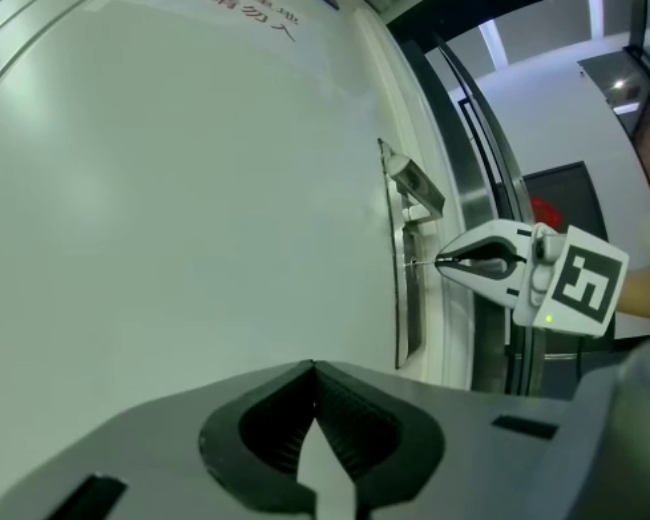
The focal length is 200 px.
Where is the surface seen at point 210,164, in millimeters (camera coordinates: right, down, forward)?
(-79, -67, 120)

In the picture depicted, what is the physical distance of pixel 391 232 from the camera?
26.0cm

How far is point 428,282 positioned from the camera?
0.977 ft

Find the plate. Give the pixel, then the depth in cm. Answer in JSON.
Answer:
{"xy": [400, 277], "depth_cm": 25.2}

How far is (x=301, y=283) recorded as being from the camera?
156mm

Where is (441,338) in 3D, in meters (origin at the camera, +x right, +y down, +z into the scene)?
(0.186, 0.124, 0.283)

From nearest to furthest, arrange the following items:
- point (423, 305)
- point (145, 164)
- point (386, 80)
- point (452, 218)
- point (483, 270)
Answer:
point (145, 164) < point (483, 270) < point (423, 305) < point (452, 218) < point (386, 80)

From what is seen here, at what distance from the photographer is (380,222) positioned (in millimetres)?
246

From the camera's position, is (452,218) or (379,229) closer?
(379,229)

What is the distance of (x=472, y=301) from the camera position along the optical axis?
0.33 meters

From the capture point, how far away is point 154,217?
0.09 meters

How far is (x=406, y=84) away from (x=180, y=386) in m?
0.68

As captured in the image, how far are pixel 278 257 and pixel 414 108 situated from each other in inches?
18.88

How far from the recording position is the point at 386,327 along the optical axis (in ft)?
0.73

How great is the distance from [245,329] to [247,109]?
0.590 ft

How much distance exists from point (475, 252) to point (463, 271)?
2.8cm

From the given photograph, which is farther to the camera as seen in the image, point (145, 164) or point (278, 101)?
point (278, 101)

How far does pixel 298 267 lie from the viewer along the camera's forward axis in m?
0.16
